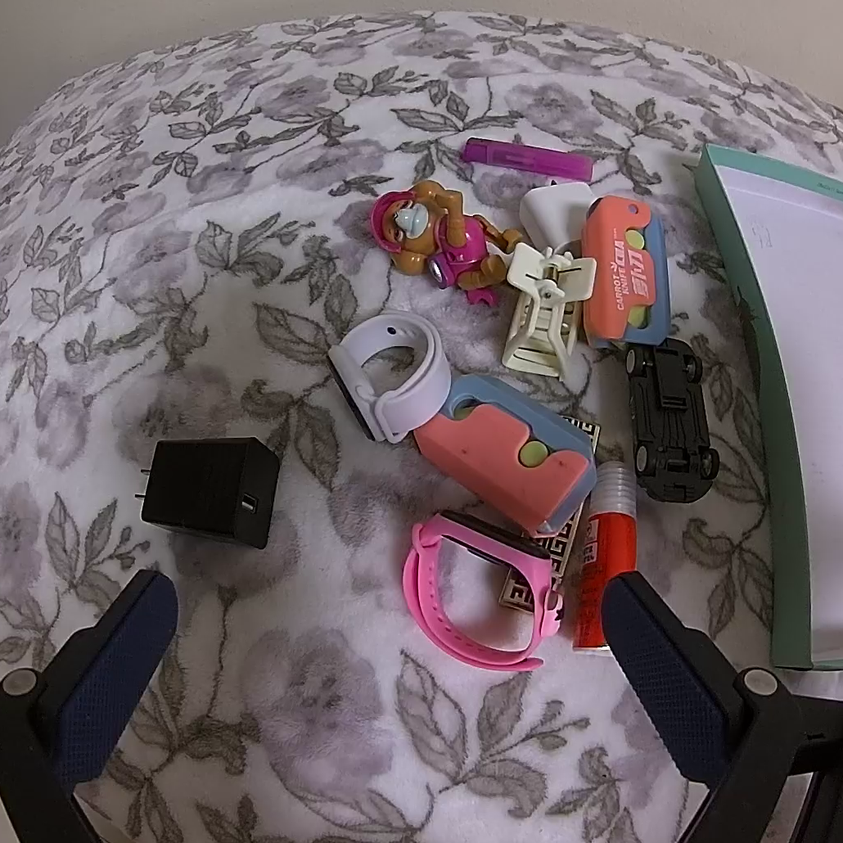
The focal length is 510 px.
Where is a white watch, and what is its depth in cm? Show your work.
Position in the image: (389, 413)
Edges: (347, 400), (442, 348)
Size in pixels = sqrt((442 - 347)^2 + (400 - 348)^2) = 108 px
Actual size: about 4.3 cm
Depth = focal length * actual size / size in pixels = 510 * 4.3 / 108 = 20.3 cm
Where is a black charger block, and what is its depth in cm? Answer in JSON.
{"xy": [208, 488], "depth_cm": 19.2}
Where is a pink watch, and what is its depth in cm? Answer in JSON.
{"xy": [485, 539], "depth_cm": 16.7}
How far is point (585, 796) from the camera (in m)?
0.15
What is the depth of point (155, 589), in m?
0.10
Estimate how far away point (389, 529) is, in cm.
20.4
